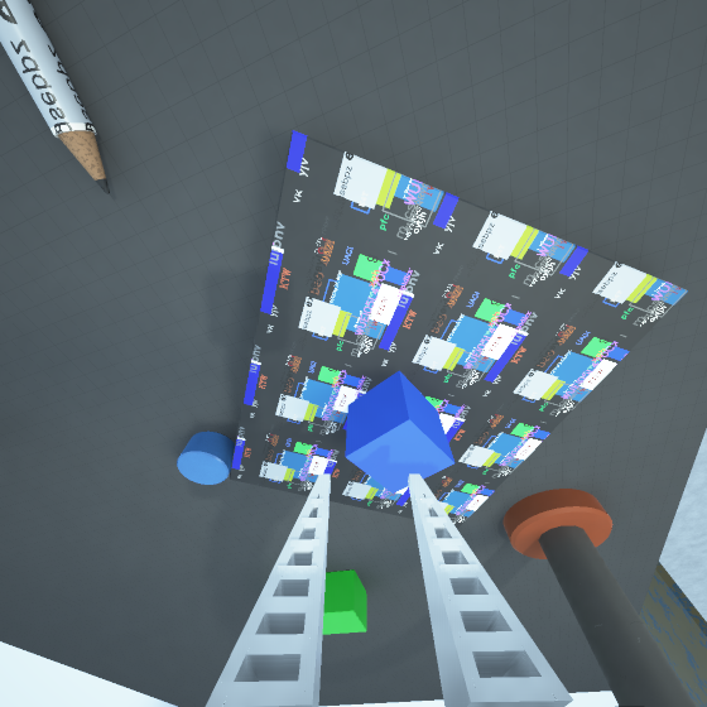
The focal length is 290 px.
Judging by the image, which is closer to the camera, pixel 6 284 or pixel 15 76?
pixel 15 76

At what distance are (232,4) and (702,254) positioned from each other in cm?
25.8

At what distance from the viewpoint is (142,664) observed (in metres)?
0.578

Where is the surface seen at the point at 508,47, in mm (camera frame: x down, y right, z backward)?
(-126, 64, -120)

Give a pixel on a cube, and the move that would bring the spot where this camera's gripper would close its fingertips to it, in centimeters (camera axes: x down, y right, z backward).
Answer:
(395,434), offset (-1.0, 1.5, -2.7)

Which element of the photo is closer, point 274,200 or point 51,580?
point 274,200

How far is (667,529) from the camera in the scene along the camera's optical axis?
29.8cm

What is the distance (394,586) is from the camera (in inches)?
14.85

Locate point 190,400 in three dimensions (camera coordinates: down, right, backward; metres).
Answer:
(0.036, -0.125, -0.221)

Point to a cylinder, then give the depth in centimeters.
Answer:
[207, 458], 22.2 centimeters

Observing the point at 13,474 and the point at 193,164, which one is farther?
the point at 13,474

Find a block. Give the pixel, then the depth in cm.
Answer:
(344, 604), 32.8 cm

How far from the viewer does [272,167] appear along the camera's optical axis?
0.469 feet

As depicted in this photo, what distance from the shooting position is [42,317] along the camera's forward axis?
0.615 feet

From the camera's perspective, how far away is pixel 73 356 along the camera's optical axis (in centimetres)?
20.3

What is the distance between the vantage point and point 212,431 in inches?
9.35

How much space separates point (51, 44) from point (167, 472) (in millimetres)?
282

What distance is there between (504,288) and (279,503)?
0.898 ft

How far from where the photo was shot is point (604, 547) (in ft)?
1.043

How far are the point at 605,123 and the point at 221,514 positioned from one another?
40.6 centimetres

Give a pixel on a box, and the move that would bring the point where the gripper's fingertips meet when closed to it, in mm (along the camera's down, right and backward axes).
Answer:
(427, 318), offset (-71, 34, -40)
